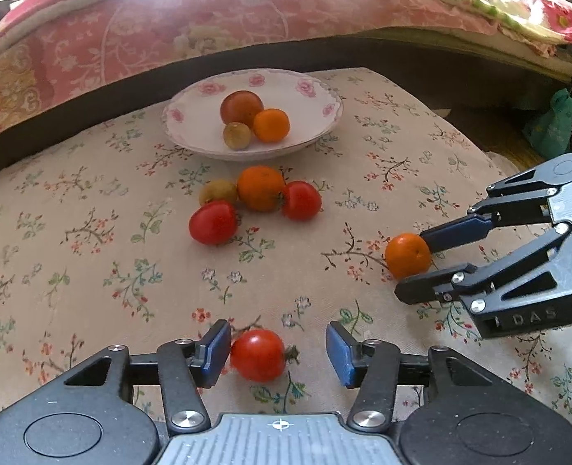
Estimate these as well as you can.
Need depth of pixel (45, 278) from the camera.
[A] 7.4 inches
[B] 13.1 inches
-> [A]
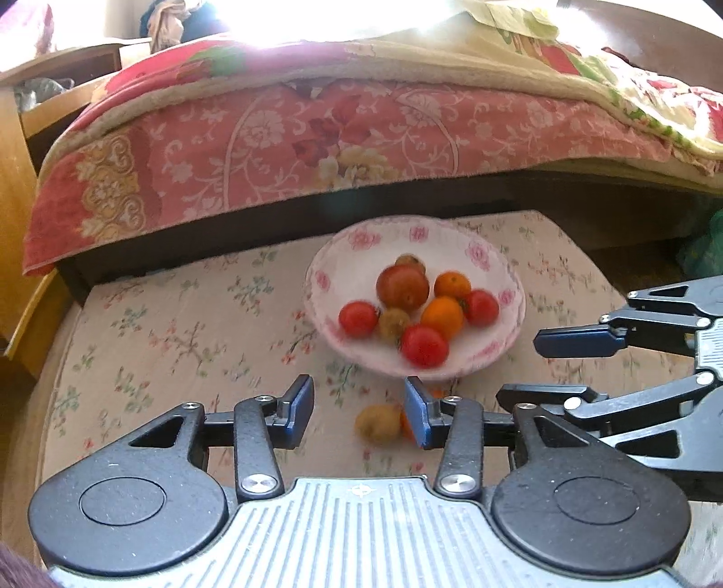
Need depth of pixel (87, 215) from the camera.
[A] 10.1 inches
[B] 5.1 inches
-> [A]
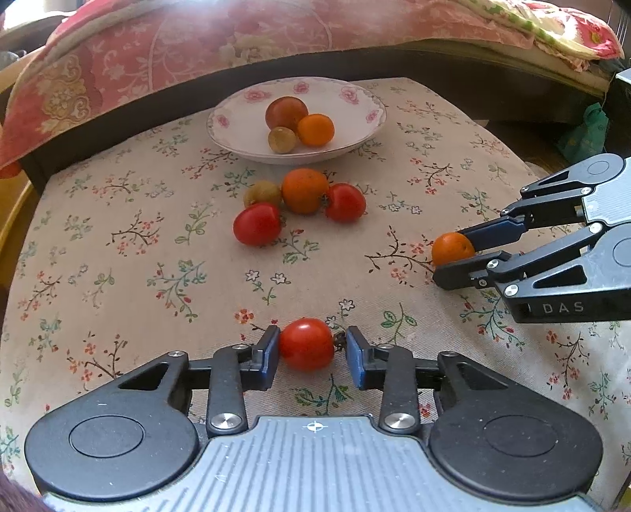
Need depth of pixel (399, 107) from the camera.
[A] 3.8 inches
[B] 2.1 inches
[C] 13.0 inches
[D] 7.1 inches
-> [C]
